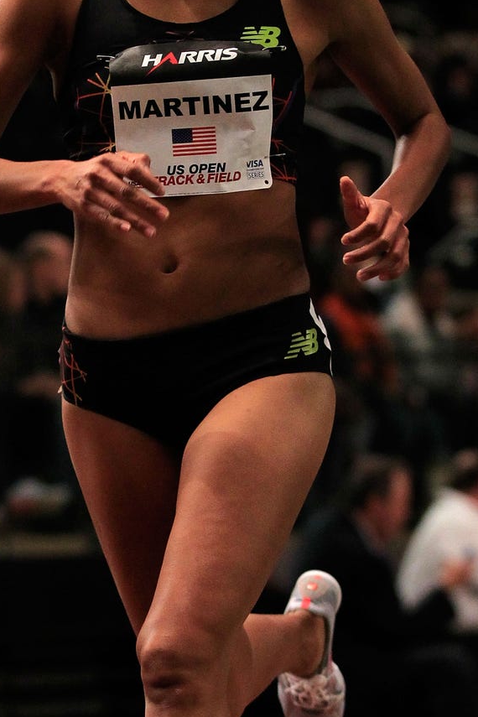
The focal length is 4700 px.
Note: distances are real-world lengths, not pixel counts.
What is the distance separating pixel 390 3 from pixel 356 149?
9.41m

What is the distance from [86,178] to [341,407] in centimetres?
1407

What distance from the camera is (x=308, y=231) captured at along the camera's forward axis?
2378 centimetres

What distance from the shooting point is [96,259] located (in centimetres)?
731

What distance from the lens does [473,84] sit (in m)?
35.1

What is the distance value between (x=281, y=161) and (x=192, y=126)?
276mm

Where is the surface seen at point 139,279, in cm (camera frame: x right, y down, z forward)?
(-15, -12, 725)

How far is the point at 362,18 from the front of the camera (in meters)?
7.63

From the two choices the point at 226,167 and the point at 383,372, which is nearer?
the point at 226,167

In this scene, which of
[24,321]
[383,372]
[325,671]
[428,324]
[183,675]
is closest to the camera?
[183,675]

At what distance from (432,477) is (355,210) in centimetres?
1506

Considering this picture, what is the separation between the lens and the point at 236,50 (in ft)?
23.7

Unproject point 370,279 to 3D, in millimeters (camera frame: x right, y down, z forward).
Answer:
(194, -117, 6961)

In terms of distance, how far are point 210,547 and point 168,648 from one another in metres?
0.21

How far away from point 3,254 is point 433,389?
432 cm

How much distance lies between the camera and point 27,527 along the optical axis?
18.5m

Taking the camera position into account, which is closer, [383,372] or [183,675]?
[183,675]

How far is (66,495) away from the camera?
18645 mm

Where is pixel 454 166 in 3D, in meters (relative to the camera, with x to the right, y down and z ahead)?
(1.44, -1.29, 31.58)

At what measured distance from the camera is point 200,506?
6951 mm

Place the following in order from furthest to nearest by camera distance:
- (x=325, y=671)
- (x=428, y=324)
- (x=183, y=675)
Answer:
(x=428, y=324) > (x=325, y=671) > (x=183, y=675)

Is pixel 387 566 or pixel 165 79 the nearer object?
pixel 165 79

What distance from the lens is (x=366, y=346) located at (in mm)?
21729
